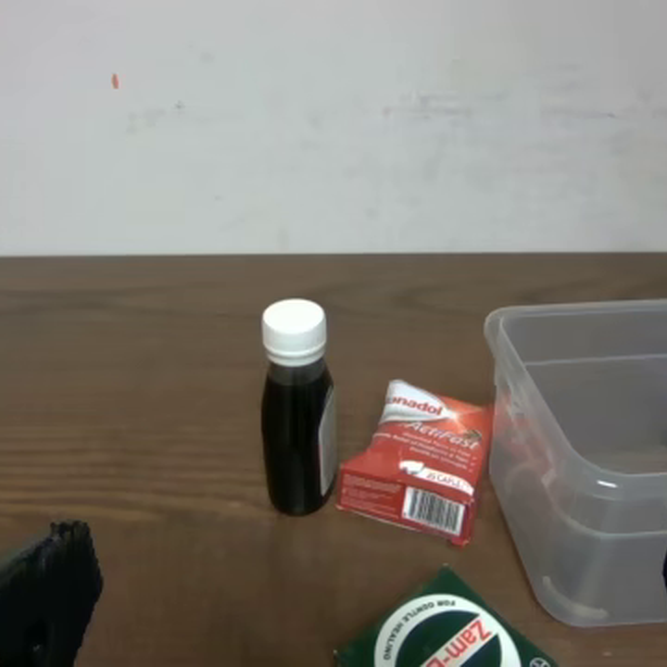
(1) Should the jaws be shifted right to match up with the bottle? Return a boolean.
Solution: false
(2) By how much, and which way, is the container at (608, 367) off to the side of the gripper? I need it in cm. Reply in plain English.
Solution: 12.6 cm to the right, approximately.
